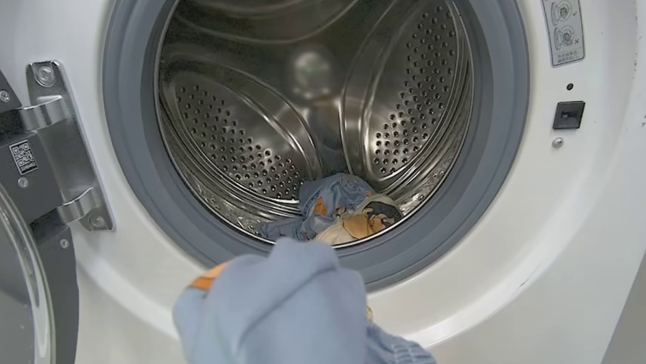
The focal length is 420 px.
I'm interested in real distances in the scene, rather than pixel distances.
The direct distance between the spot at pixel (571,322) and the spot at pixel (349,104) works out to 40.8 cm.
The camera is separated from the spot at pixel (571,322) by 41.2 cm.
The spot at pixel (346,48) and the spot at pixel (65,152) are 40.8 cm apart.
The Euclidean distance from the spot at pixel (438,68) to the spot at pixel (122,199) measures 49.3 cm.
